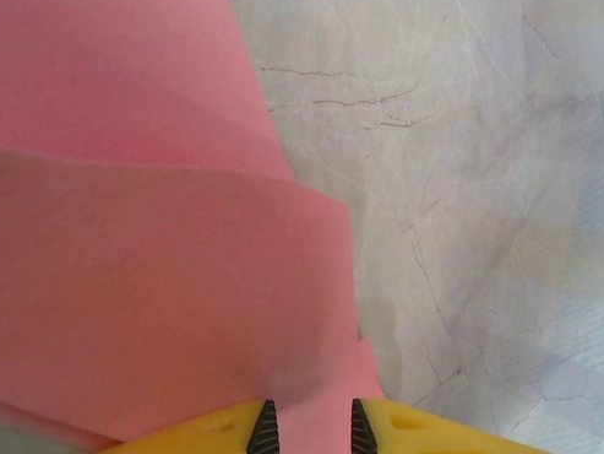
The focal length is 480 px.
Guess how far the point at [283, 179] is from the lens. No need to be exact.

approx. 0.09 metres

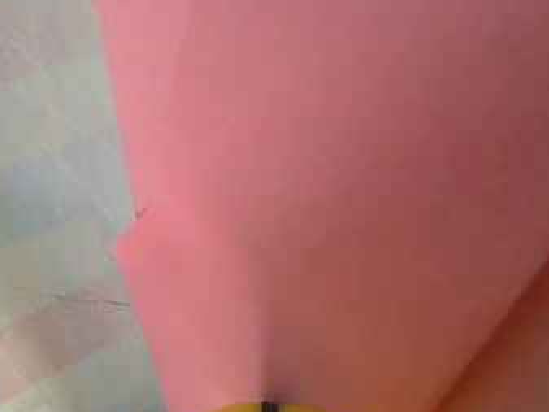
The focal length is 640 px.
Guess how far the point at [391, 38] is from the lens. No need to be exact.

approx. 0.05 metres

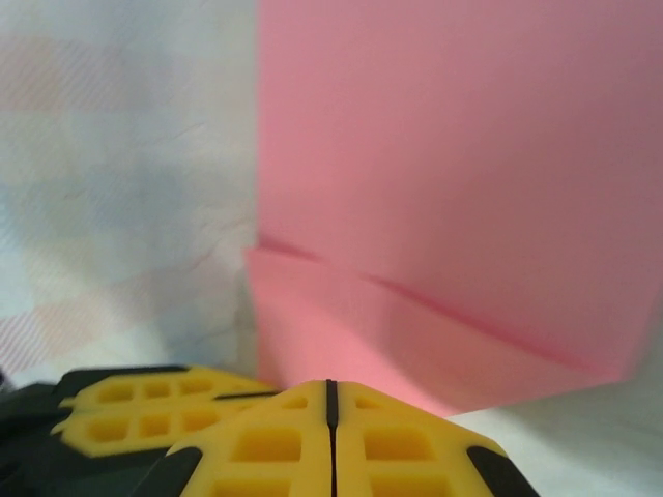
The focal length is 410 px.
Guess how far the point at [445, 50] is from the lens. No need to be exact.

approx. 0.08 metres

